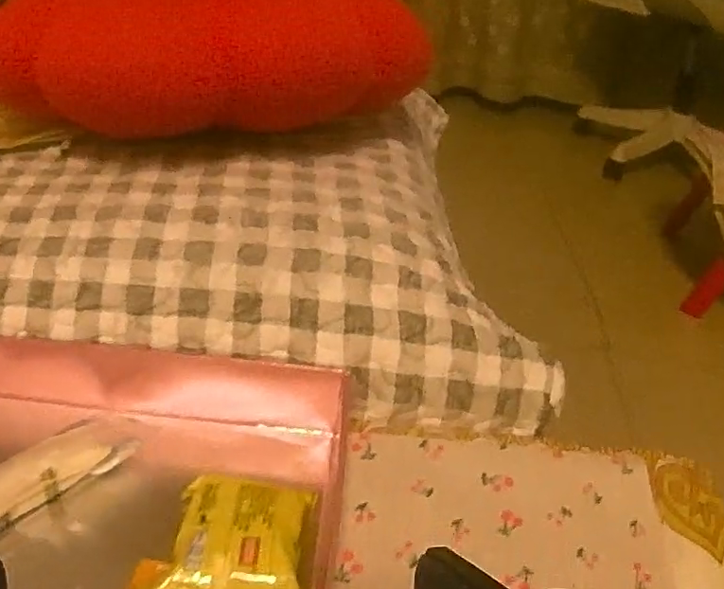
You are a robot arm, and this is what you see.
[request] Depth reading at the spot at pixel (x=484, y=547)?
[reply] 32.7cm
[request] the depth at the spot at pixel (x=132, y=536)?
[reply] 31.0cm
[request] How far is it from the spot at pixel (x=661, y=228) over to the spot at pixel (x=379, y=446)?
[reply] 127.6cm
